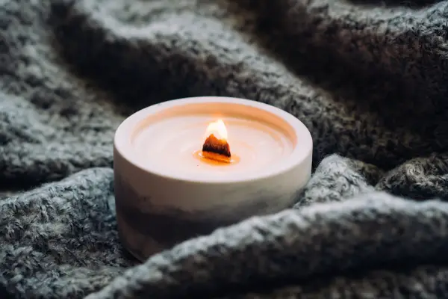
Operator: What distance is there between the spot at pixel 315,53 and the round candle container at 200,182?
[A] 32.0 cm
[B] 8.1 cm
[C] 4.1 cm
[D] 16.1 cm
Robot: D
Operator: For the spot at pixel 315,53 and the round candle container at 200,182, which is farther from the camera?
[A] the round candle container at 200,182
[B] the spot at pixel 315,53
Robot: B
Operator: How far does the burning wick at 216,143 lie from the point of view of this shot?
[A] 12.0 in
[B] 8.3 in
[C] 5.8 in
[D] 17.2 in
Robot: D
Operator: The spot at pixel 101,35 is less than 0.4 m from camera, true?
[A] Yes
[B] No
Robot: B
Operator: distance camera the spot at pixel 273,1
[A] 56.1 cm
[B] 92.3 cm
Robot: A
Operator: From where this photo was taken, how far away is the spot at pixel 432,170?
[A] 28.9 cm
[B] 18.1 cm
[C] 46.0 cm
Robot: C
